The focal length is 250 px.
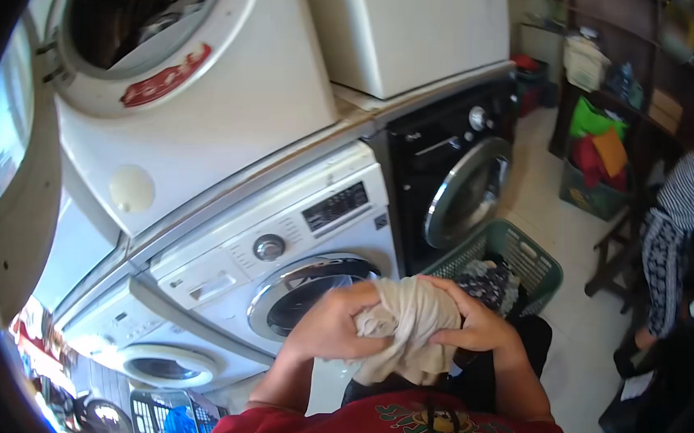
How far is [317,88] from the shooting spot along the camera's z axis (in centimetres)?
44.2

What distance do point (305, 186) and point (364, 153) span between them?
144 mm

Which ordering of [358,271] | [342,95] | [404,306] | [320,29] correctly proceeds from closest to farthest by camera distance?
[404,306]
[320,29]
[342,95]
[358,271]

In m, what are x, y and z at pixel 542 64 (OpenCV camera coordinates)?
(1.909, -1.465, 1.563)

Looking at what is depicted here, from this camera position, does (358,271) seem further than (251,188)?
Yes

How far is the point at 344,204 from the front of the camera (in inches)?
21.57

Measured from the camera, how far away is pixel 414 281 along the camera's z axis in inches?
11.34

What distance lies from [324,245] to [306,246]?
0.179 ft

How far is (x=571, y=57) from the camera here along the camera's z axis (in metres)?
0.841

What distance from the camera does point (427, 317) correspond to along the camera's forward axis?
9.87 inches

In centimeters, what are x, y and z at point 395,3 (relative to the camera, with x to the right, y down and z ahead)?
(11.6, -55.3, 47.1)

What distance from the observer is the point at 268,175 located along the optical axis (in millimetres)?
487

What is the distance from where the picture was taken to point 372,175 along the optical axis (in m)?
0.541

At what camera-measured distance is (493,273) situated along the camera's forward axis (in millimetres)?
952

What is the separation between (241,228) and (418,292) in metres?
0.378

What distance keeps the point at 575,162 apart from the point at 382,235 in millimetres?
1270

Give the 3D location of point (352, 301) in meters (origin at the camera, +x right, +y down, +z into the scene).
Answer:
(0.005, 0.090, 0.256)

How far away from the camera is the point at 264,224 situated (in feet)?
1.637

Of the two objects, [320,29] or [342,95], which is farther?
[342,95]

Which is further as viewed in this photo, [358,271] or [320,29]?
[358,271]

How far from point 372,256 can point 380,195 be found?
22.0 centimetres

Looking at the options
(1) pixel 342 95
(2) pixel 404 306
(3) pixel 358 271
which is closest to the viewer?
(2) pixel 404 306

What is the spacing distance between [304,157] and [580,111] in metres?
1.809
